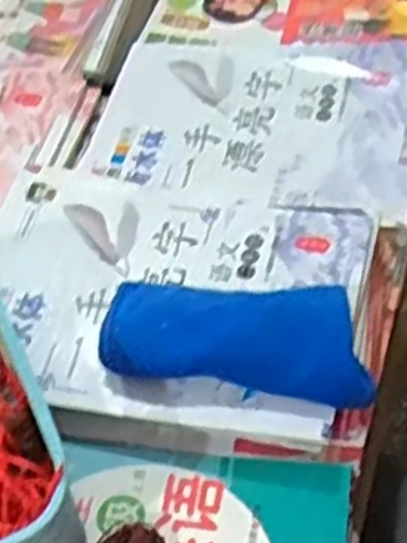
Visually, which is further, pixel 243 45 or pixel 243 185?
pixel 243 45

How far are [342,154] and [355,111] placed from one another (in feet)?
0.138

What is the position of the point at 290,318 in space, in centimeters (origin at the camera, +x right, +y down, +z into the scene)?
(5.1, 2.8, 54.4)

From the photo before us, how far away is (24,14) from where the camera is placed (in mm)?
856

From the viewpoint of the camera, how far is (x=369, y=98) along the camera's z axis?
0.742m

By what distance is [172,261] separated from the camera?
0.625m

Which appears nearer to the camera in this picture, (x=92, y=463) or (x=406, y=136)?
(x=92, y=463)

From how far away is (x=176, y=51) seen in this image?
82.4 cm

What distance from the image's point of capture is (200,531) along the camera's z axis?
0.529 meters

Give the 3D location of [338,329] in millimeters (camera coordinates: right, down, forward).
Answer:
(78, 34, 537)

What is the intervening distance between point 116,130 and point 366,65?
0.672 ft

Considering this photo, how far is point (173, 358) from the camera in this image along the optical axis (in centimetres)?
54.3

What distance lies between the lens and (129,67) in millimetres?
812

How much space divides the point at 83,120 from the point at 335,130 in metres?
0.200

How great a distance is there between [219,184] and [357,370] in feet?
0.761

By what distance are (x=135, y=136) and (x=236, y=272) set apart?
18.4cm

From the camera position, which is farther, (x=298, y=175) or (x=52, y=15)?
(x=52, y=15)

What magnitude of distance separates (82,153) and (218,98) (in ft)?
0.401

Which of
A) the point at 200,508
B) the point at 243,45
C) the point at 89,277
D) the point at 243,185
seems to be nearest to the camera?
the point at 200,508

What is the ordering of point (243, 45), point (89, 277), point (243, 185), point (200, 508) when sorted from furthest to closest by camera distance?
point (243, 45), point (243, 185), point (89, 277), point (200, 508)

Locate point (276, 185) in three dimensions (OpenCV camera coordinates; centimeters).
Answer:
(5.5, -6.4, 71.3)

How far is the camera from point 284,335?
1.778 ft

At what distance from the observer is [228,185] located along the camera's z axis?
27.79 inches
